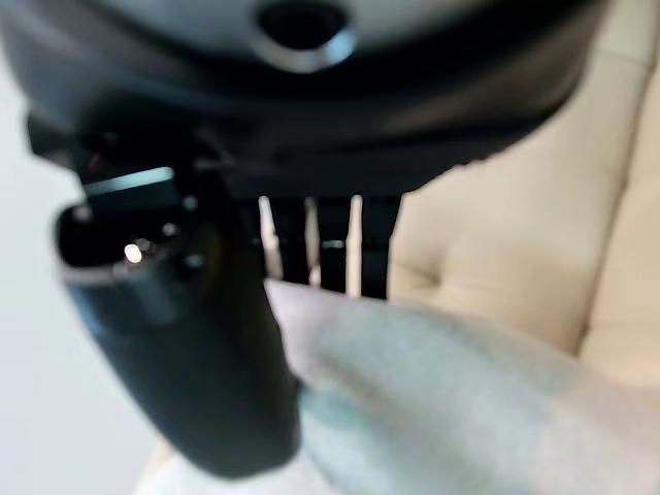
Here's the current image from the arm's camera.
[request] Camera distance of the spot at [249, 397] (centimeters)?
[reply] ~7.5 cm
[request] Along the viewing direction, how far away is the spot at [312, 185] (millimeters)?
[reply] ~72 mm
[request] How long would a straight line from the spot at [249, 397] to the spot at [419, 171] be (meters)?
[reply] ~0.066 m
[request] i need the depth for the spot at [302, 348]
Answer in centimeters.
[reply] ~12.7 cm
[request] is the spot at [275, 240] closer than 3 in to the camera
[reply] no
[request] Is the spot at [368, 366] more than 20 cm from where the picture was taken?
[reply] no
